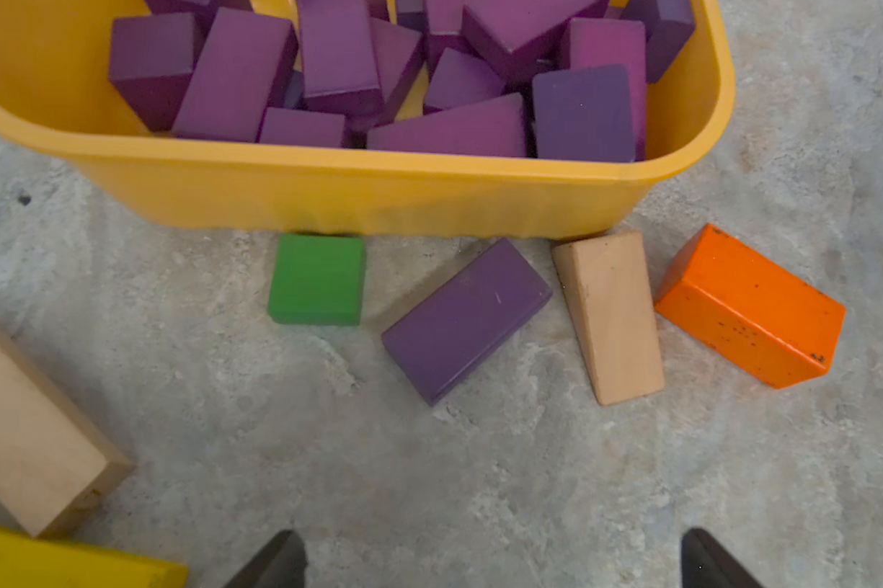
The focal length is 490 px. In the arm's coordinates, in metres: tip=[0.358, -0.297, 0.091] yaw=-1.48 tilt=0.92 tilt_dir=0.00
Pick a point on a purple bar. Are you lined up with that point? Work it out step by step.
Purple bar: pixel (440, 341)
Spot straight below the gripper: (470, 536)
Offset right in the image ~ -0.013 m
Offset up in the image ~ 0.058 m
Image right, in the arm's axes = (cos(yaw), sin(yaw)) = (cos(-1.48), sin(-1.48)) = (0.091, -0.996)
Image up, in the arm's axes = (-sin(yaw), cos(yaw)) = (0.996, 0.091)
Move = offset right * image right + offset up * image up = -0.013 * (0.091, -0.996) + 0.058 * (0.996, 0.091) = (0.057, 0.018) m
Target = tip + move = (0.358, -0.297) + (0.057, 0.018) = (0.415, -0.279) m
Distance to move = sqrt(0.057**2 + 0.018**2) = 0.060 m
Lined up (within 0.02 m)? 0.060 >= 0.02, so no
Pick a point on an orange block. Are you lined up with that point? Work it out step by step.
Orange block: pixel (733, 299)
Spot straight below the gripper: (470, 536)
Offset right in the image ~ 0.092 m
Offset up in the image ~ 0.072 m
Image right, in the arm's axes = (cos(yaw), sin(yaw)) = (cos(-1.48), sin(-1.48)) = (0.091, -0.996)
Image up, in the arm's axes = (-sin(yaw), cos(yaw)) = (0.996, 0.091)
Move = offset right * image right + offset up * image up = 0.092 * (0.091, -0.996) + 0.072 * (0.996, 0.091) = (0.080, -0.085) m
Target = tip + move = (0.358, -0.297) + (0.080, -0.085) = (0.438, -0.382) m
Distance to move = sqrt(0.080**2 + (-0.085)**2) = 0.117 m
Lined up (within 0.02 m)? 0.117 >= 0.02, so no
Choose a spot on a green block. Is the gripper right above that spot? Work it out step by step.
Green block: pixel (320, 263)
Spot straight below the gripper: (470, 536)
Offset right in the image ~ -0.059 m
Offset up in the image ~ 0.085 m
Image right, in the arm's axes = (cos(yaw), sin(yaw)) = (cos(-1.48), sin(-1.48)) = (0.091, -0.996)
Image up, in the arm's axes = (-sin(yaw), cos(yaw)) = (0.996, 0.091)
Move = offset right * image right + offset up * image up = -0.059 * (0.091, -0.996) + 0.085 * (0.996, 0.091) = (0.079, 0.066) m
Target = tip + move = (0.358, -0.297) + (0.079, 0.066) = (0.437, -0.231) m
Distance to move = sqrt(0.079**2 + 0.066**2) = 0.103 m
Lined up (within 0.02 m)? 0.103 >= 0.02, so no
